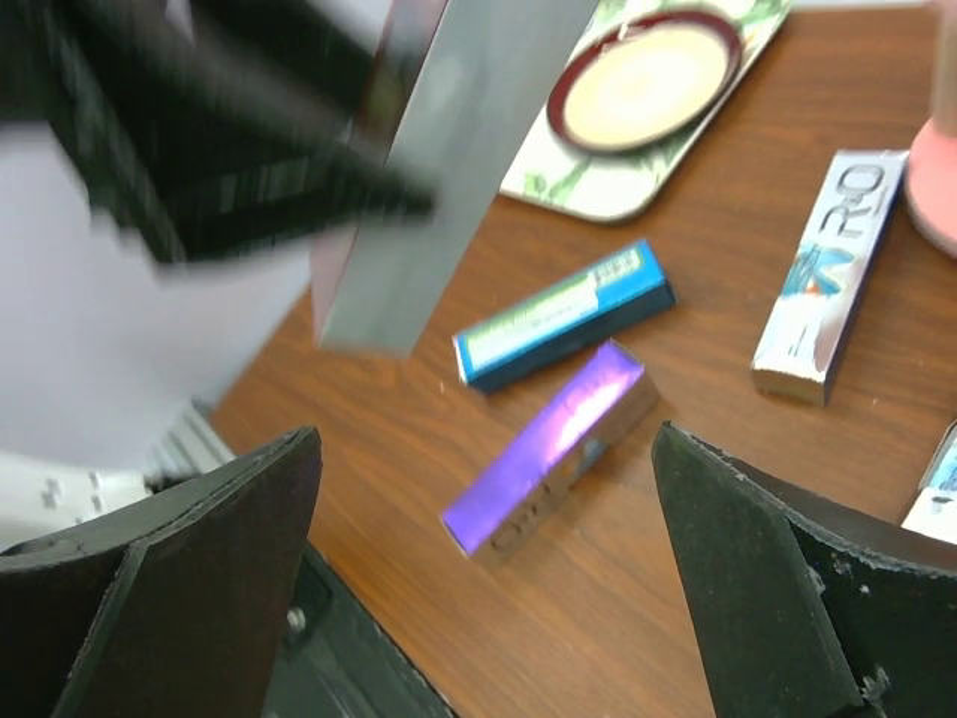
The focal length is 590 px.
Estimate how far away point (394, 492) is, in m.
0.542
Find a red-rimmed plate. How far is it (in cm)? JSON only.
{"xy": [652, 75], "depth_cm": 61.0}
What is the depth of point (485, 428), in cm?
52.5
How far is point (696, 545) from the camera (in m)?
0.120
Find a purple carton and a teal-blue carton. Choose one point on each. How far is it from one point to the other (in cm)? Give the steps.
Purple carton: at (609, 395), depth ≈ 42.4 cm
Teal-blue carton: at (625, 287), depth ≈ 47.1 cm
Difference in the image plane ≈ 8.7 cm
Depth difference = 47.1 - 42.4 = 4.7 cm
Distance = sqrt(difference in the image plane^2 + depth difference^2) = sqrt(8.7^2 + 4.7^2) = 9.9 cm
